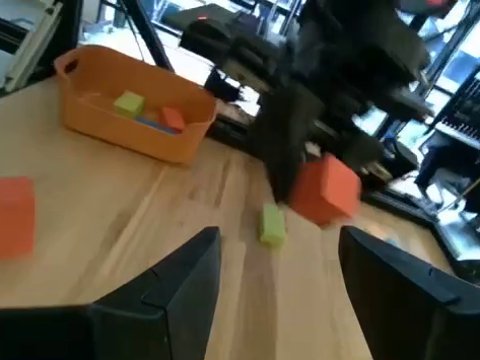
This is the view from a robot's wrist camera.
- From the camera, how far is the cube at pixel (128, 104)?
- 47.8 cm
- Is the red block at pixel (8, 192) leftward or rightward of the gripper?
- left
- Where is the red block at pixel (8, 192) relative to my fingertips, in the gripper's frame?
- left: 19.5 cm, down: 3.6 cm and forward: 13.1 cm
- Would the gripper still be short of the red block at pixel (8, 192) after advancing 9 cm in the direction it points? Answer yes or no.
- yes
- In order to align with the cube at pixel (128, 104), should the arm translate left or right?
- left
